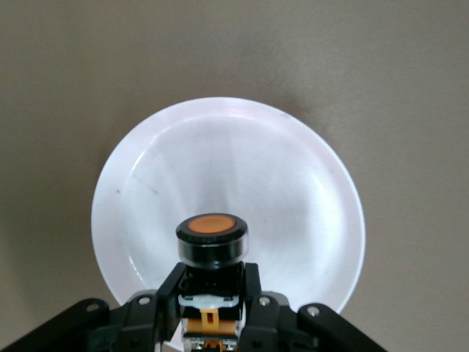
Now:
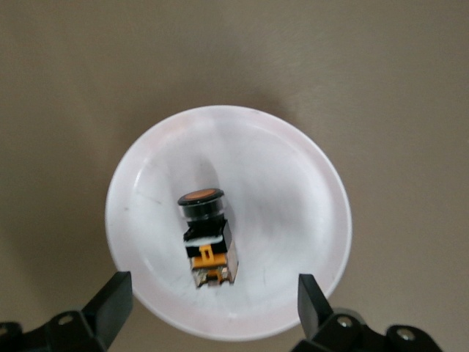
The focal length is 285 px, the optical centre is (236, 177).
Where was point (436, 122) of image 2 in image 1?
out of view
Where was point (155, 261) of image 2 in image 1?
[139, 254]
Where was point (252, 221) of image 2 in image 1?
[253, 233]
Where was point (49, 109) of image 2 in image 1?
[55, 64]
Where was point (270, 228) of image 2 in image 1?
[271, 245]
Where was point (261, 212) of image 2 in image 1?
[265, 225]
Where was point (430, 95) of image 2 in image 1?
out of view
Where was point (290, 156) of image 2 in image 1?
[310, 172]
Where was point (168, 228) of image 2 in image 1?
[160, 222]
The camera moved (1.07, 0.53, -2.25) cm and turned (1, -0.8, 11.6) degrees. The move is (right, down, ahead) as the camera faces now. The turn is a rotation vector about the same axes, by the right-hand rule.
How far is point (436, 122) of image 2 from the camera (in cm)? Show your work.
Match in image 1: out of view, so can't triangulate
Depth ≈ 19.9 cm
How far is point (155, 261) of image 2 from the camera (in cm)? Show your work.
Match in image 1: (139, 254)
Lens distortion: small
Without the rotation = (139, 254) rotated by (-1, 0.8, -11.6) degrees = (161, 277)
Shift in y = 277 - 261 = 16 px
Pixels from centre = 277 - 177 = 100 px
Depth = (focal length * move down - pixels from centre * move ahead) / shift = (285 * 0.53 - 100 * (-2.25)) / 16 = (151.05 - (-225)) / 16 = 376.05 / 16 = 23.5 cm
